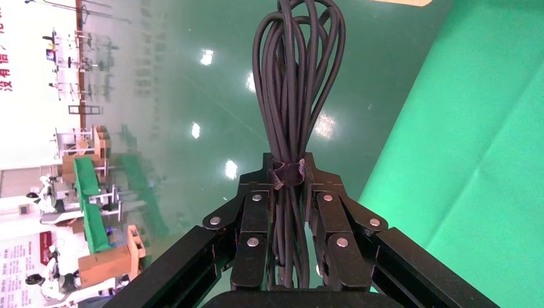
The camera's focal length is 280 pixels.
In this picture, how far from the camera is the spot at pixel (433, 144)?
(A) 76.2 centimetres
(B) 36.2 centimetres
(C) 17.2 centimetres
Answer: B
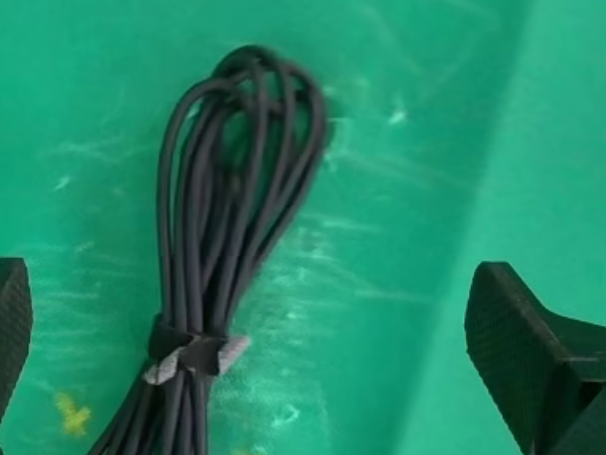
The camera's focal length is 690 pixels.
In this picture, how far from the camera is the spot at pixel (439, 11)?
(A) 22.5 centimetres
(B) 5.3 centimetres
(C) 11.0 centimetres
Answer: A
